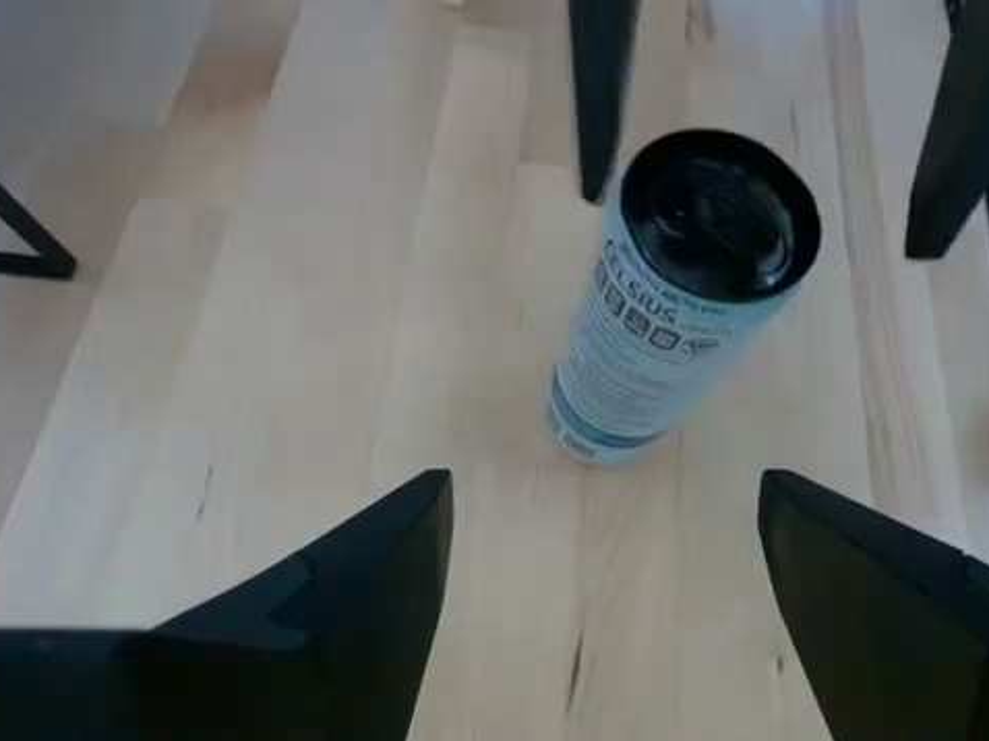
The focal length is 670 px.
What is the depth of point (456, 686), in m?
0.267
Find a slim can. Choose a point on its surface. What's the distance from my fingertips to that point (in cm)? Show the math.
Where the fingertips would meet: pixel (604, 496), depth ≈ 11.0 cm
Slim can: pixel (712, 224), depth ≈ 17.2 cm
Ahead = object depth - fingertip depth = 17.2 - 11.0 = 6.2 cm
Right of the fingertips ≈ 3.4 cm
Down from the fingertips ≈ -5.9 cm
Straight-line distance = sqrt(ahead^2 + right^2 + down^2) = sqrt(6.2^2 + 3.4^2 + (-5.9)^2) = 9.2 cm
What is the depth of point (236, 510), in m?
0.283
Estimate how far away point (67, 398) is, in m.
0.292
